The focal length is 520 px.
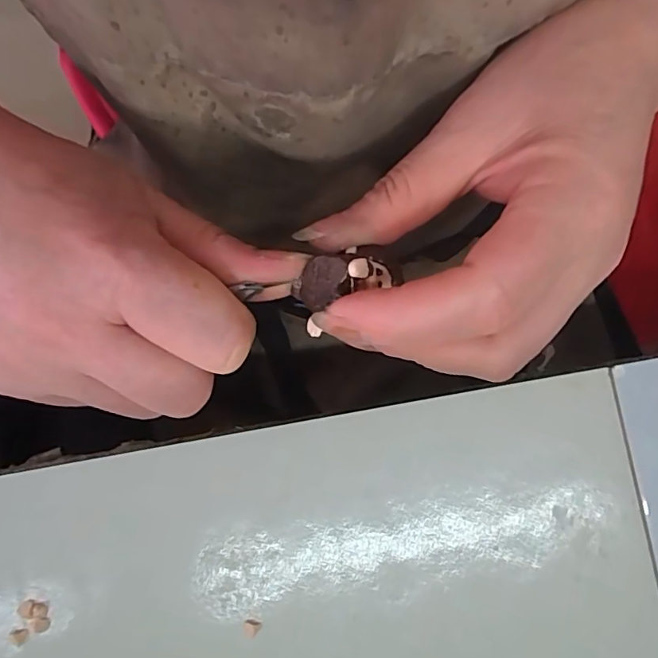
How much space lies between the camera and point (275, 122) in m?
0.18

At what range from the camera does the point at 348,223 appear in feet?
0.55

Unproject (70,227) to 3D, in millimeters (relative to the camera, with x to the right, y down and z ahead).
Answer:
(-69, -27, 143)

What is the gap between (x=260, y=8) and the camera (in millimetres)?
134

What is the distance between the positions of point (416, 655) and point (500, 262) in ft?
0.57

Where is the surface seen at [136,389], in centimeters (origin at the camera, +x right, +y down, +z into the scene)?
(-5.8, 1.9, 15.6)

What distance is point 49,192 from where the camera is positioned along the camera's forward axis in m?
0.15

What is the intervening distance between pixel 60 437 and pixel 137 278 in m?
0.34

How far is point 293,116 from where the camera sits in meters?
0.18

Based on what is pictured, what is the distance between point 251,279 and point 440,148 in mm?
70

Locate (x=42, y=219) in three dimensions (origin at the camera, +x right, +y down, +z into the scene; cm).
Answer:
(-7.7, -2.9, 14.3)

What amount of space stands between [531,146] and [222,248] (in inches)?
3.65

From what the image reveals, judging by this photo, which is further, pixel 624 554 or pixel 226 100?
pixel 624 554

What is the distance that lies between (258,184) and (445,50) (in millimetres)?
94

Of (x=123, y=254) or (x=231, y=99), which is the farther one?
(x=231, y=99)

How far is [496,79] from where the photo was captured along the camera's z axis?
0.16m

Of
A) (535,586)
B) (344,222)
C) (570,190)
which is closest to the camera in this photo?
(570,190)

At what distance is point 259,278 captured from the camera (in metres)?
0.16

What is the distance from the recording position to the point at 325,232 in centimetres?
16.8

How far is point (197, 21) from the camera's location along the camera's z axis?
0.483 feet

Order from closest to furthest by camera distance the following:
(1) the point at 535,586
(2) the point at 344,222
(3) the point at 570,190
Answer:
1. (3) the point at 570,190
2. (2) the point at 344,222
3. (1) the point at 535,586

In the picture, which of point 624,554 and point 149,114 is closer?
point 149,114

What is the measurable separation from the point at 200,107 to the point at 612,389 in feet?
0.68
